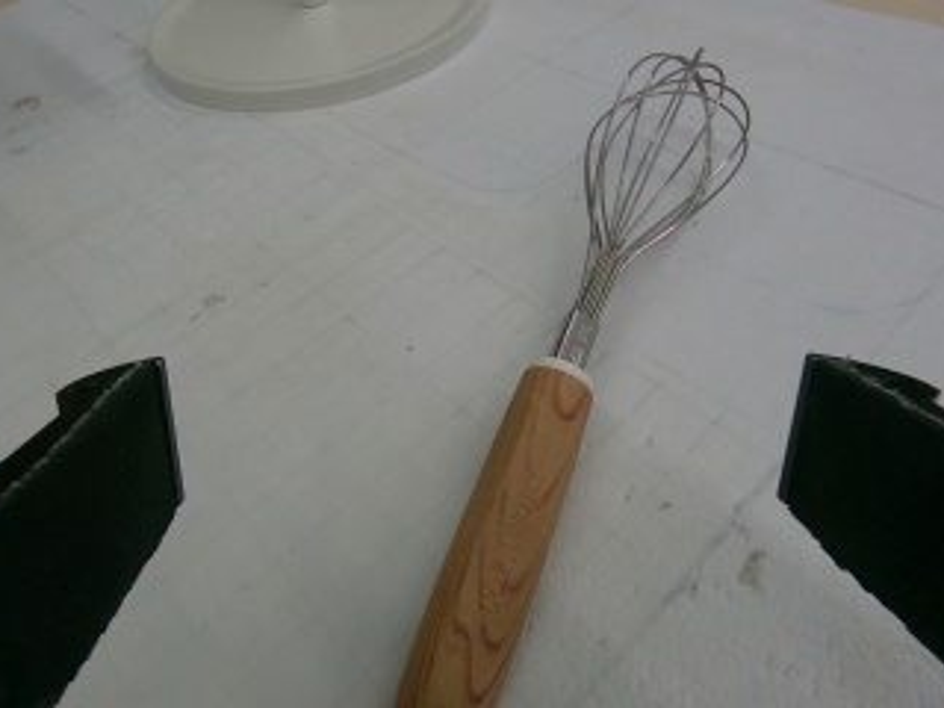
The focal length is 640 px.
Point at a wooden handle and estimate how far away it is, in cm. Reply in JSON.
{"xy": [500, 553], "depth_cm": 15.2}
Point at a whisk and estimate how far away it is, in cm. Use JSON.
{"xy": [668, 140], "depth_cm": 27.4}
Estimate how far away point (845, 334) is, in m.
0.20
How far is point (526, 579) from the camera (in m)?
0.15
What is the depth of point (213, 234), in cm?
27.6
